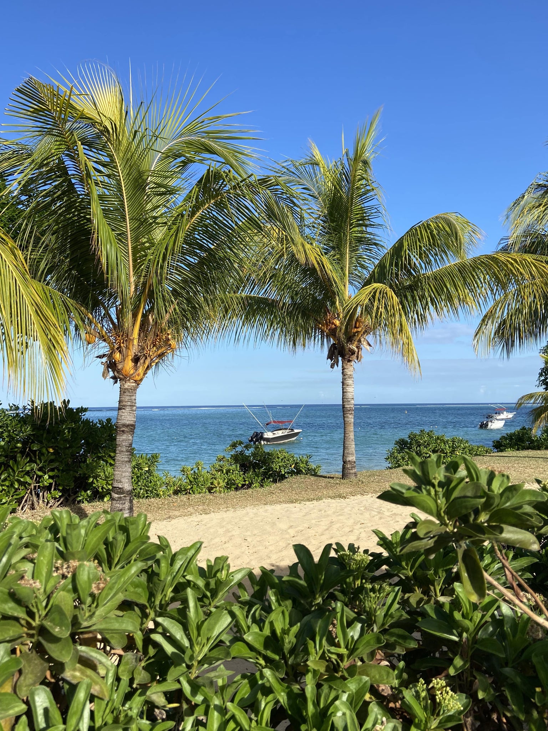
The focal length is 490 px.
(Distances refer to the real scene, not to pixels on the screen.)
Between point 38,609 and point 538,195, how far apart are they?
1562cm

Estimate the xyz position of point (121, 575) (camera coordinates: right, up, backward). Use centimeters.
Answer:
(-46, -63, -149)

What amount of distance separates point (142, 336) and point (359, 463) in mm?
15811

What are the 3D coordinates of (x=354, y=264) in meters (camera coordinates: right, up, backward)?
(1.70, 2.14, -10.42)

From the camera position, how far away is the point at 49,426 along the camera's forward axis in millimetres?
7863

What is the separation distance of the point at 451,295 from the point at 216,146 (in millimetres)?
5832

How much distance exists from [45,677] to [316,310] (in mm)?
9256

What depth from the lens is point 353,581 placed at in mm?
1915

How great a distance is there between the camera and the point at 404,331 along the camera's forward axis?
28.2 feet

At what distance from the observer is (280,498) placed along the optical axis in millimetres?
8281

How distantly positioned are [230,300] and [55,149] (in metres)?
3.49

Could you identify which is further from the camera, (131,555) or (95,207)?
(95,207)

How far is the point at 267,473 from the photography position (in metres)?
11.0

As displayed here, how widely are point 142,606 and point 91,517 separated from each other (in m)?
0.41

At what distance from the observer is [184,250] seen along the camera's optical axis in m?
6.26

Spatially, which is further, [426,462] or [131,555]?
[131,555]

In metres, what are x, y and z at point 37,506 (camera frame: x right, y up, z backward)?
(-3.74, -2.23, -7.77)

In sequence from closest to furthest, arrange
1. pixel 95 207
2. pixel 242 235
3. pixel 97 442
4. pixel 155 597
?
pixel 155 597
pixel 95 207
pixel 242 235
pixel 97 442

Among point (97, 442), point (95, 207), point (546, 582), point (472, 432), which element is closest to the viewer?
point (546, 582)

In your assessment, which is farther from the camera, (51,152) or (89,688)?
(51,152)

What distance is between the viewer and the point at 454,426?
60.7 m

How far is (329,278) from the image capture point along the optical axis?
949 cm

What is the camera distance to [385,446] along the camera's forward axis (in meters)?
31.9
